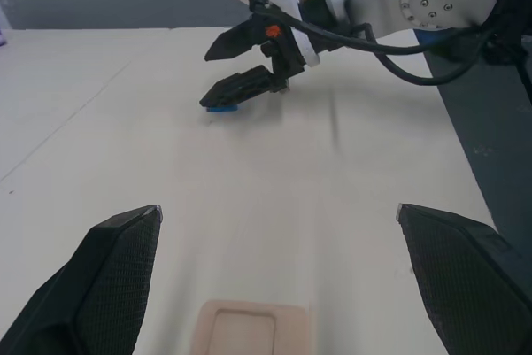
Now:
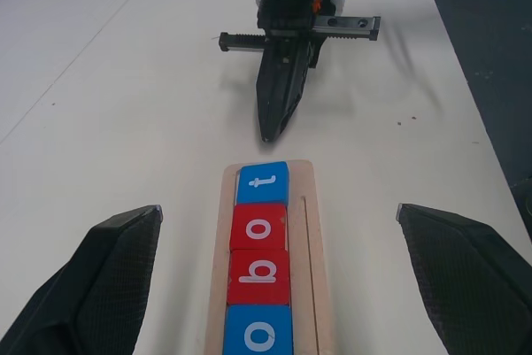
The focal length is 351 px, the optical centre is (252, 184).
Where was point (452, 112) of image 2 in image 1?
hidden
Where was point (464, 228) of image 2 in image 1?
on the gripper
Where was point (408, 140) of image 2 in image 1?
[377, 235]
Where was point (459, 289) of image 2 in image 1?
on the gripper
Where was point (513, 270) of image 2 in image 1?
on the gripper
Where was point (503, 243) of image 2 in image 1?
on the gripper
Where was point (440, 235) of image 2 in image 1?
on the gripper
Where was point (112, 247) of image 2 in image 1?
on the gripper
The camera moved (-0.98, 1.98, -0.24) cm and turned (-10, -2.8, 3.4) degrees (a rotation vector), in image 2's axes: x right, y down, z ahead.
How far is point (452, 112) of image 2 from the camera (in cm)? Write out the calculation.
In image 1: hidden, so can't triangulate
Depth ~ 27.0 cm
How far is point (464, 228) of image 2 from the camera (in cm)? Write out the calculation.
In image 1: it moves with the camera, so can't triangulate
Depth ~ 7.6 cm
